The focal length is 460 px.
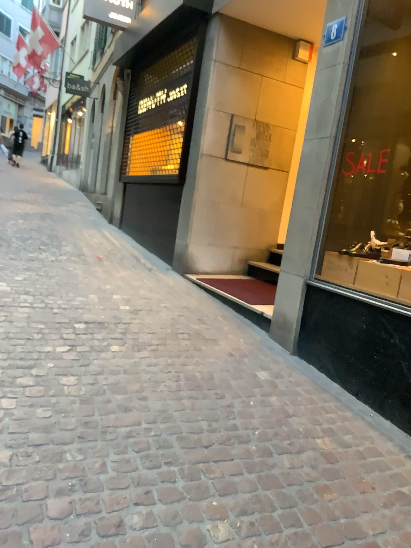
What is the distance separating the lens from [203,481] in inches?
73.7

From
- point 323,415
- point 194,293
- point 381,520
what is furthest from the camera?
point 194,293

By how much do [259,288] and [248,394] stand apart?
2.25 m

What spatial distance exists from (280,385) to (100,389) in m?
1.11

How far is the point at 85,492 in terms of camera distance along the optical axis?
5.62 ft

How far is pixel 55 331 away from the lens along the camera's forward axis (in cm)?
314

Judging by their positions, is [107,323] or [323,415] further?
[107,323]

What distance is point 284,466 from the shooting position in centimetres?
206

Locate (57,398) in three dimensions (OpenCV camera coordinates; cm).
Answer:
(-74, 66, 232)

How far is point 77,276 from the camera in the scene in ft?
14.8

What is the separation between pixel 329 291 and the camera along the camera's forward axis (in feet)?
10.3

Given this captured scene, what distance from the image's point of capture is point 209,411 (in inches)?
95.5

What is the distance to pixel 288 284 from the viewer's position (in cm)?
349

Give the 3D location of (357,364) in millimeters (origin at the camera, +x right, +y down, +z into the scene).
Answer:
(953, 598, 2873)

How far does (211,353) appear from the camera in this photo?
3217 mm

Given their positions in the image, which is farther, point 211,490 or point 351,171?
point 351,171

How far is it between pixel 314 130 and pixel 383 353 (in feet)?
5.51

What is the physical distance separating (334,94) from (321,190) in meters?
0.69

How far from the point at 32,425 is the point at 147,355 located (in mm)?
1041

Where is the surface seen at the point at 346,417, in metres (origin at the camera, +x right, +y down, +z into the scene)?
(0.80, 0.84, 2.60)

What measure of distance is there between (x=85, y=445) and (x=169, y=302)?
90.8 inches

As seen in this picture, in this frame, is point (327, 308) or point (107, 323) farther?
point (107, 323)

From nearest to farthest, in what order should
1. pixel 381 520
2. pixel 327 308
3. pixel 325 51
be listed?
1. pixel 381 520
2. pixel 327 308
3. pixel 325 51
